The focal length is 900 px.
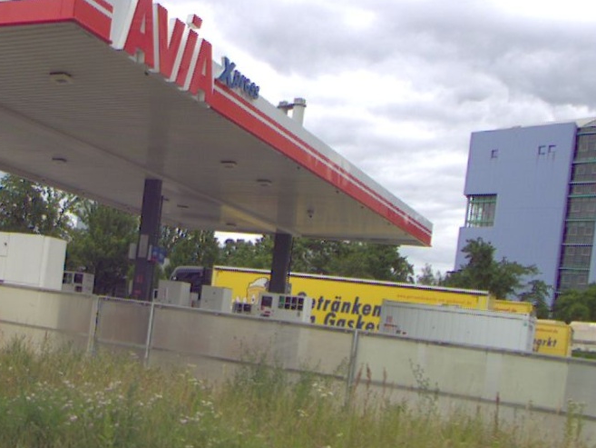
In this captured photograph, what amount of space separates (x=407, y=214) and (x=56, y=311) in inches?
744

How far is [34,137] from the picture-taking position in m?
20.9

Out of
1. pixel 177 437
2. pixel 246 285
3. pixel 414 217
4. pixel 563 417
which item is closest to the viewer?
pixel 177 437

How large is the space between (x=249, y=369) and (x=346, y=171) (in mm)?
14761

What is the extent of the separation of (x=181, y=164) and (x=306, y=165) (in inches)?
143

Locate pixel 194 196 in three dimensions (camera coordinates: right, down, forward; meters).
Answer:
(-3.11, -0.80, 27.21)

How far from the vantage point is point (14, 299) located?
12552 millimetres

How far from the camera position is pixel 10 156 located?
24.2 m

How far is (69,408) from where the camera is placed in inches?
239

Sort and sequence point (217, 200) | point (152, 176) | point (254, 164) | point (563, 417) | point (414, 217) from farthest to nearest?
point (414, 217)
point (217, 200)
point (152, 176)
point (254, 164)
point (563, 417)

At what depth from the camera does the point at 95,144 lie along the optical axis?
2092cm

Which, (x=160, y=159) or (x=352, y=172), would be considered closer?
(x=160, y=159)

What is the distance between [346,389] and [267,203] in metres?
18.8

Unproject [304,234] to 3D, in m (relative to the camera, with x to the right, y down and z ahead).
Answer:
(0.14, 0.43, 35.60)

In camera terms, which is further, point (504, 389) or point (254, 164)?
point (254, 164)

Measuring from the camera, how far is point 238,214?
3060 cm

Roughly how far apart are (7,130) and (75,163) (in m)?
3.86

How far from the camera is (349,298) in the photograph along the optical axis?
45.5 meters

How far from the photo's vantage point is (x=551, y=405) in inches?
366

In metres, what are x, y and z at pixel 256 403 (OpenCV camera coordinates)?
(-0.40, 1.68, 8.79)

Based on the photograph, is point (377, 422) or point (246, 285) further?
point (246, 285)

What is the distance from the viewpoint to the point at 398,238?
34251 millimetres

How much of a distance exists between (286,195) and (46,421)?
2030cm
